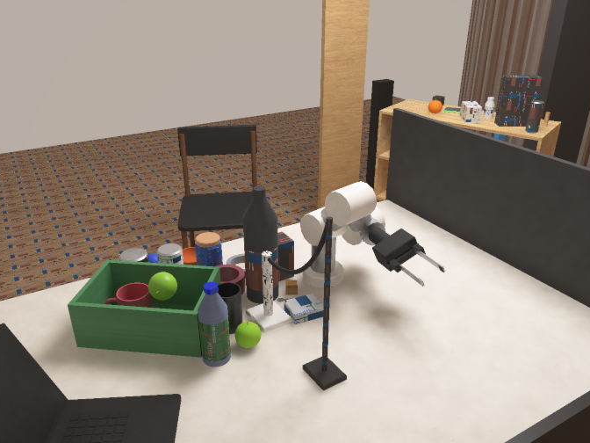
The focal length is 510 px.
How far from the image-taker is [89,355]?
1.175 meters

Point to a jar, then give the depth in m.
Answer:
[208,250], 1.408 m

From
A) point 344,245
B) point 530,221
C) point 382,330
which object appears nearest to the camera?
point 382,330

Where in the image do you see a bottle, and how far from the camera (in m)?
[258,243], 1.279 m

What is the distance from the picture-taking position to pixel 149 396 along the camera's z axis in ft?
3.432

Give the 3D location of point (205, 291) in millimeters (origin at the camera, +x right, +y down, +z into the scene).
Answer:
(-187, 147, 1078)

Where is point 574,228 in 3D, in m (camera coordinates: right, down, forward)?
(0.719, 0.017, 1.333)

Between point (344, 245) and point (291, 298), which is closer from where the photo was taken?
point (291, 298)

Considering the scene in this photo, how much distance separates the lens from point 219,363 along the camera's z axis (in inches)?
44.92

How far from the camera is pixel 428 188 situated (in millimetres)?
1764

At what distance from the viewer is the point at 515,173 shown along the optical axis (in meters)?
1.449

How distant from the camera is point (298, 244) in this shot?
165.1 cm

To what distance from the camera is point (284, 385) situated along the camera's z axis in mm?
1093

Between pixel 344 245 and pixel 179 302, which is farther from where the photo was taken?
pixel 344 245

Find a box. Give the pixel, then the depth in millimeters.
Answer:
(304, 308), 1290 millimeters

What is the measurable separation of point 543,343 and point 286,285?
2.104 ft

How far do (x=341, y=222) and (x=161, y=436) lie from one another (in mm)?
626

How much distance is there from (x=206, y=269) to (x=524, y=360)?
77.3 centimetres

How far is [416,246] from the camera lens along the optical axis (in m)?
1.268

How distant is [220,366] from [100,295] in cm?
37.3
